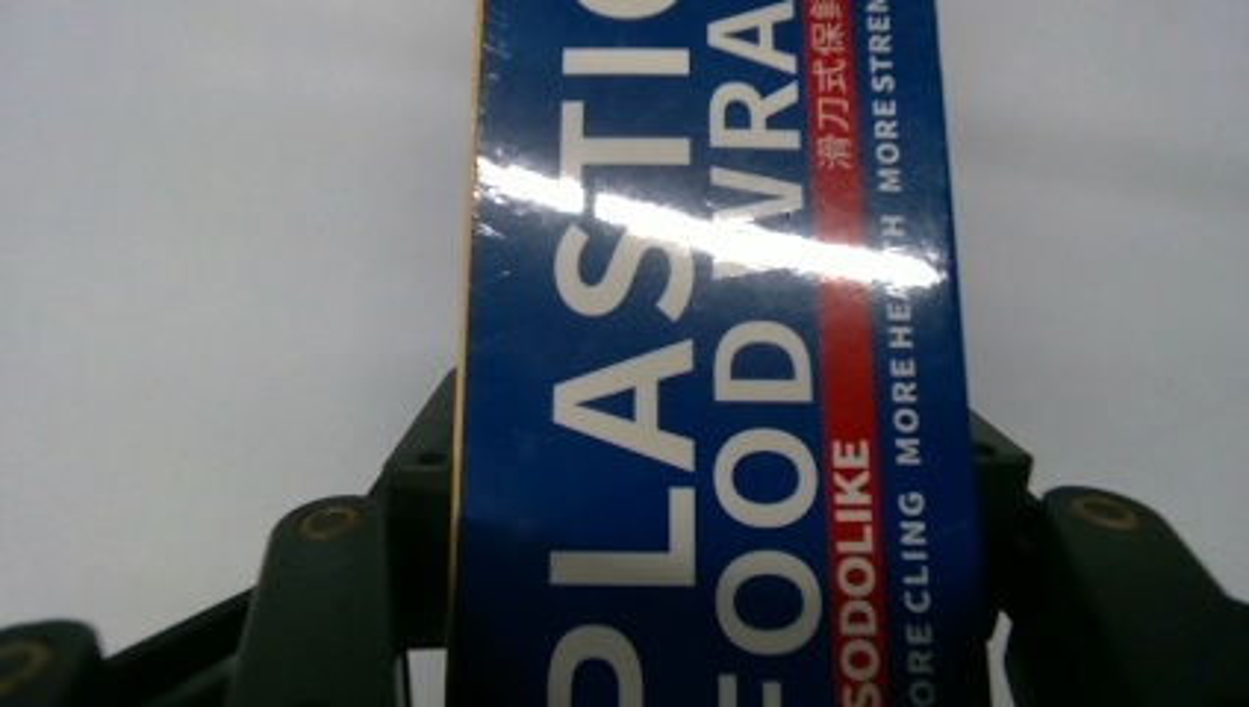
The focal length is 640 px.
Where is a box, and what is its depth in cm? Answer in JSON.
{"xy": [717, 540], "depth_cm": 5.5}
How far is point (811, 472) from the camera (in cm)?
5.6
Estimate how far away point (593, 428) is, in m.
0.057
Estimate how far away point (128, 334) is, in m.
0.118
